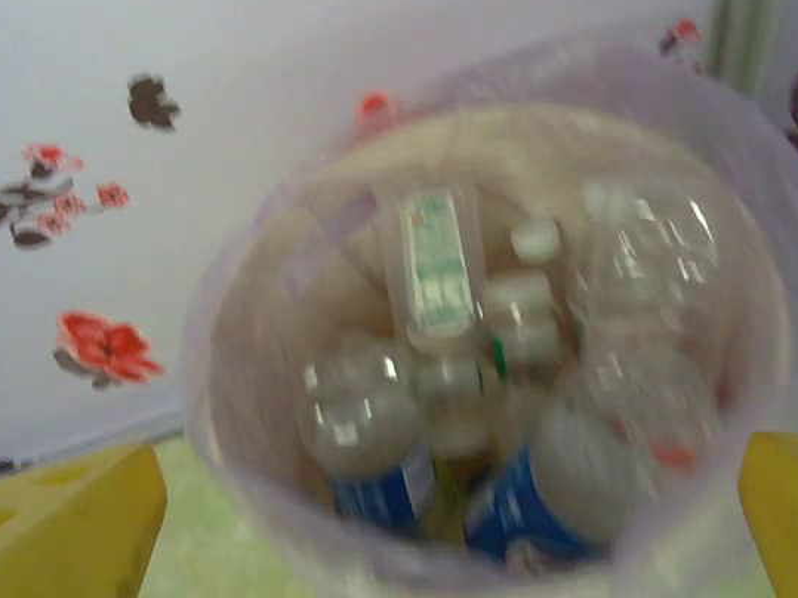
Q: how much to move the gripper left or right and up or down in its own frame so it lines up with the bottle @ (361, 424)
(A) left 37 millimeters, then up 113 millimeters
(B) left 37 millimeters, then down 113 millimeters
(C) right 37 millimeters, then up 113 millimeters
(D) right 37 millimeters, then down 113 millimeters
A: B
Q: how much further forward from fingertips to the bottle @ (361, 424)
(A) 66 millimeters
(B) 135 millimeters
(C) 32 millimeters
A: B
